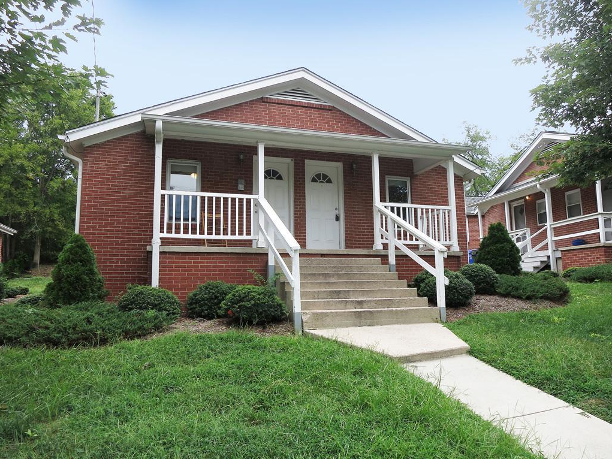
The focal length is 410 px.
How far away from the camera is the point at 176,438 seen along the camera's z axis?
2.63 meters

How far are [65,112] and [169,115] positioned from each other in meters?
3.07

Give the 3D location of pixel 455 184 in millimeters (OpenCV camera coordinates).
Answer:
(3999, -1210, 10841)

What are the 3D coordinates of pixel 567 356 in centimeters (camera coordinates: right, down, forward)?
(273, 133, 424)

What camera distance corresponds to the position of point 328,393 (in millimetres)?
3271

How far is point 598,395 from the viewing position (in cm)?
349

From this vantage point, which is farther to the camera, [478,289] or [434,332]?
[478,289]

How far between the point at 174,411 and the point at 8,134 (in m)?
5.68

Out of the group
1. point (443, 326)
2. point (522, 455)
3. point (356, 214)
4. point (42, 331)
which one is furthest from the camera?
point (356, 214)

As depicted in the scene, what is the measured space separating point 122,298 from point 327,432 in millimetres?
4425

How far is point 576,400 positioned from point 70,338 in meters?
5.07

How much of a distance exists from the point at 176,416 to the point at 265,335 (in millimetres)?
2202

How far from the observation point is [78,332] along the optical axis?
4659mm

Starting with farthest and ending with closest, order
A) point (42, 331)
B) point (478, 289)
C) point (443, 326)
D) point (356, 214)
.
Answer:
point (356, 214), point (478, 289), point (443, 326), point (42, 331)

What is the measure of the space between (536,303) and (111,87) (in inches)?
305

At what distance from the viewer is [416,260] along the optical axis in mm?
7079

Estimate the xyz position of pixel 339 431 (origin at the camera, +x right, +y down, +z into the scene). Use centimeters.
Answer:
(22, 134, 270)

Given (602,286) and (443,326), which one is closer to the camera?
(443,326)

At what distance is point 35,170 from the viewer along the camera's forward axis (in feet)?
77.2

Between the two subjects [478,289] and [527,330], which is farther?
[478,289]

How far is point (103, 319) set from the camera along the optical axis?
506 centimetres

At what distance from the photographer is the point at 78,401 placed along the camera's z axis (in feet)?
10.3

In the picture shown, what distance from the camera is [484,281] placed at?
8.11 meters
